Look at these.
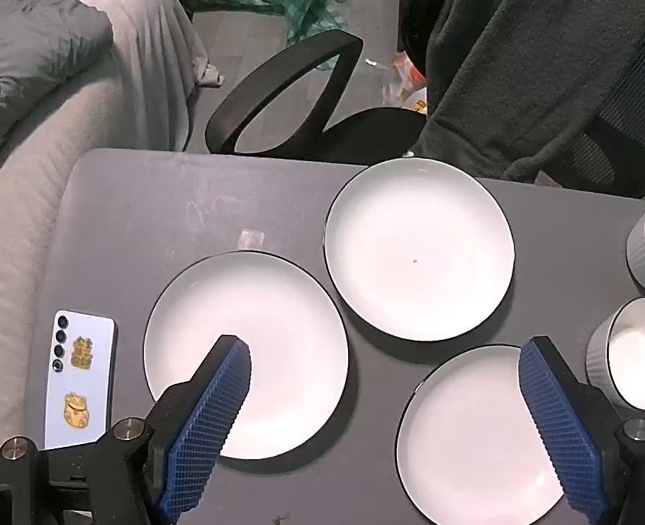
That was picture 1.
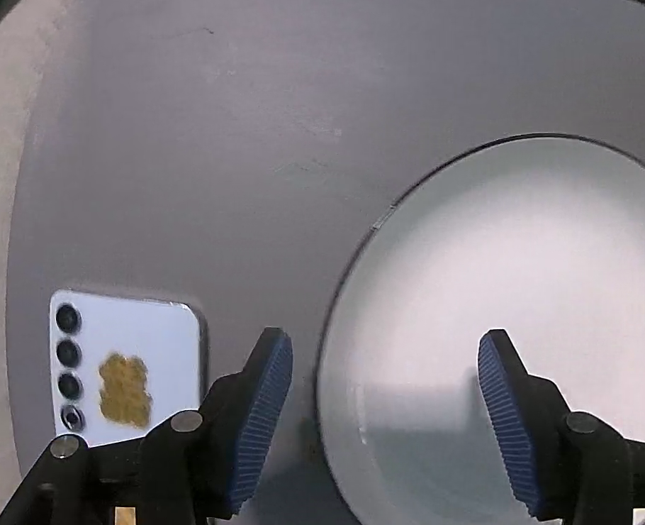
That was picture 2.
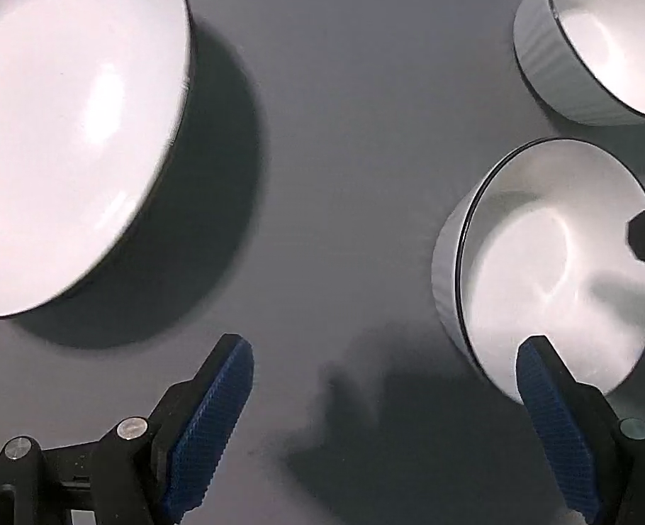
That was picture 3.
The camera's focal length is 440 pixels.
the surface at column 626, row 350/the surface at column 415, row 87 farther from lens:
the surface at column 415, row 87
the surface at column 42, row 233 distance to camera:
15 cm
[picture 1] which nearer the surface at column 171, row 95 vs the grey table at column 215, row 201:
the grey table at column 215, row 201
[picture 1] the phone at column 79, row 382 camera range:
34 cm
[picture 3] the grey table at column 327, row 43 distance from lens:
18 cm
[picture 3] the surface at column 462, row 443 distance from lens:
19 cm
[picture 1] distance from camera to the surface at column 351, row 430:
34 cm
